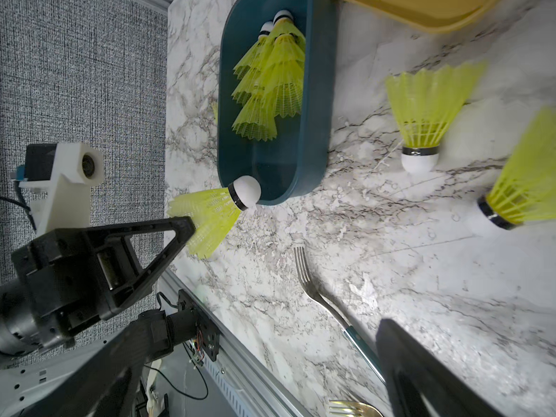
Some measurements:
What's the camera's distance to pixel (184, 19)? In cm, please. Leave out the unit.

56.2

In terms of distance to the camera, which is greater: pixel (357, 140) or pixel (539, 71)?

pixel (357, 140)

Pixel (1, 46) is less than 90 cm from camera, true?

yes

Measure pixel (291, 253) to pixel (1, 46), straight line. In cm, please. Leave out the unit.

75.7

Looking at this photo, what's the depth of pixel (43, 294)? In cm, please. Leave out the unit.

13.8

